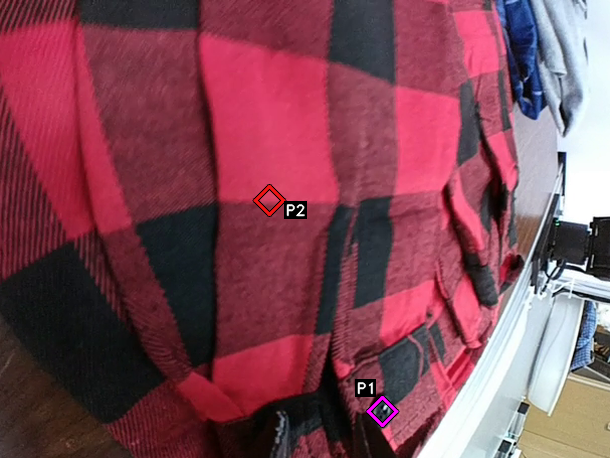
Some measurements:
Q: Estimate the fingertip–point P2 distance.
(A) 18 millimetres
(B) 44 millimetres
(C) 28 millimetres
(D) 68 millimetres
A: (D) 68 millimetres
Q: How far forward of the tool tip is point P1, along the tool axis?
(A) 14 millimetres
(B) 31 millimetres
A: (A) 14 millimetres
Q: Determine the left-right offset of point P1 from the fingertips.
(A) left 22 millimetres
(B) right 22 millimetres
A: (B) right 22 millimetres
